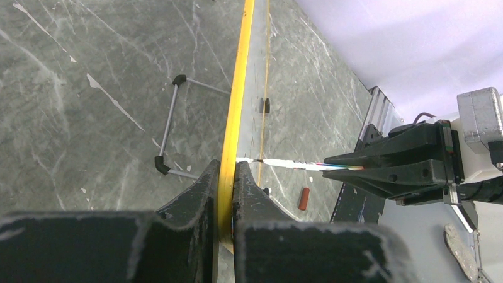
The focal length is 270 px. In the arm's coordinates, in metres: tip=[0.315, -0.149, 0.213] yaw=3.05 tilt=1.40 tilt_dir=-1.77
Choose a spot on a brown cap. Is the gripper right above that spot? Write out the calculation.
Brown cap: at (304, 198)
Spot straight below the gripper: (134, 218)
Offset right in the image ≈ 0.273 m
Offset up in the image ≈ 0.063 m
Image right, in the arm's axes = (cos(yaw), sin(yaw)) = (cos(3.05), sin(3.05)) = (-0.996, 0.091)
Image up, in the arm's axes = (-sin(yaw), cos(yaw)) = (-0.091, -0.996)
Move = offset right * image right + offset up * image up = 0.273 * (-0.996, 0.091) + 0.063 * (-0.091, -0.996) = (-0.278, -0.038) m
Goal = tip + move = (0.315, -0.149) + (-0.278, -0.038) = (0.037, -0.187) m
Length of the move = sqrt((-0.278)^2 + (-0.038)^2) = 0.281 m
Lined up (within 0.02 m)? 0.281 >= 0.02, so no
